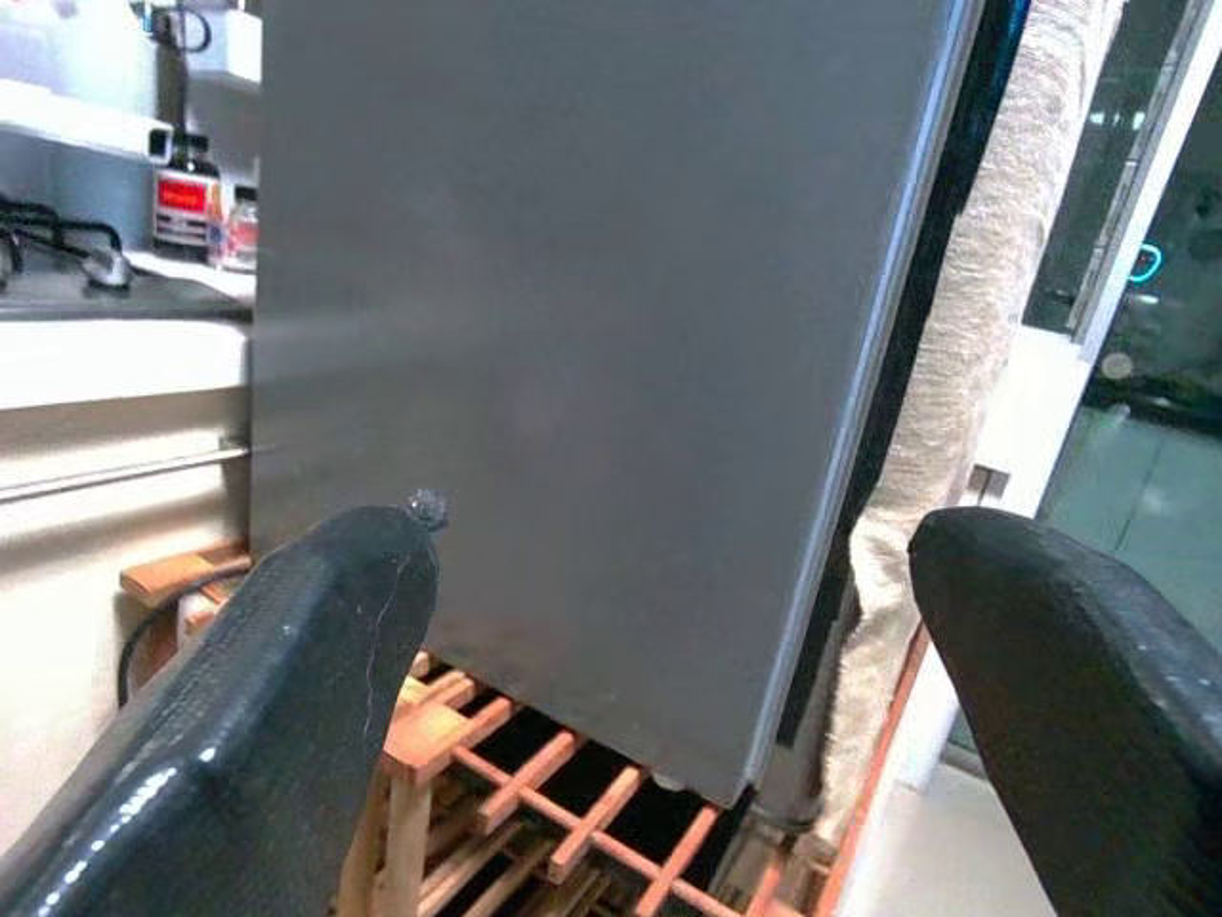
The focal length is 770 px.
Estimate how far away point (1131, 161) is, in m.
1.070
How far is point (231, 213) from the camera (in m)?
0.719
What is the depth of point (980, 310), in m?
0.307
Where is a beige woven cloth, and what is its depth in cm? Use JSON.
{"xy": [999, 237], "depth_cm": 29.8}
